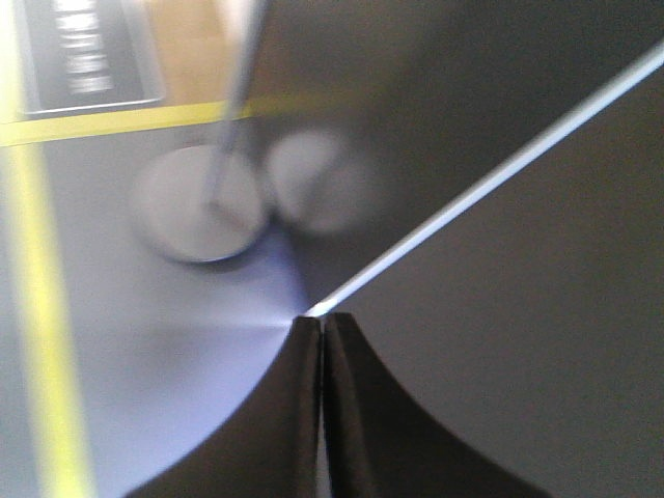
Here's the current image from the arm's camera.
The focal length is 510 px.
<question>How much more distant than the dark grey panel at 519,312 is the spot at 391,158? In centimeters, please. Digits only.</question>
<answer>16.7</answer>
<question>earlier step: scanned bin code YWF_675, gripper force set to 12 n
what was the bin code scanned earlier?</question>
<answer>YWF_675</answer>
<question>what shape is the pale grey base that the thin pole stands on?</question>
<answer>it's round, like a flat disc.</answer>
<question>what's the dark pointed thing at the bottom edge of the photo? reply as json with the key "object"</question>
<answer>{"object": "gripper fingers"}</answer>
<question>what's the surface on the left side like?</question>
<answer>grey floor with yellow lines</answer>
